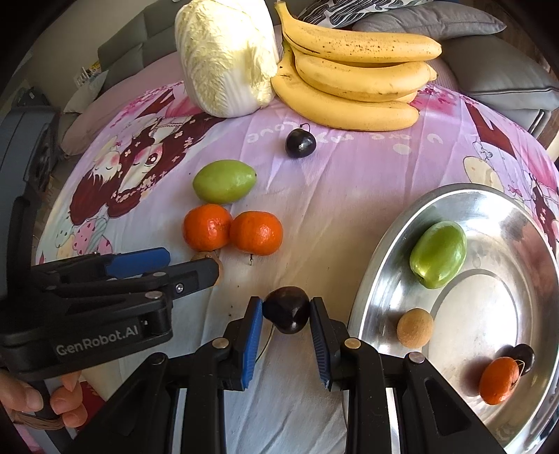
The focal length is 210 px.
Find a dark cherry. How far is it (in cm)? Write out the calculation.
Location: (287, 309)
Endpoints: (271, 292), (306, 324)
Size in pixels = √((306 - 271)² + (324 - 292)²) = 47 px
Real size ≈ 2.7 cm
Distance = focal length · real size / size in pixels = 210 · 2.7 / 47 = 12.1 cm
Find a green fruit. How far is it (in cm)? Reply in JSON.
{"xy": [438, 258], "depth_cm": 10.6}
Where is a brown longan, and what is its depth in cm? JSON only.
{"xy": [415, 327], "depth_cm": 10.5}
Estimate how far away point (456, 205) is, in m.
0.121
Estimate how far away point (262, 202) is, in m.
0.178
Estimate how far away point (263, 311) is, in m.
0.122
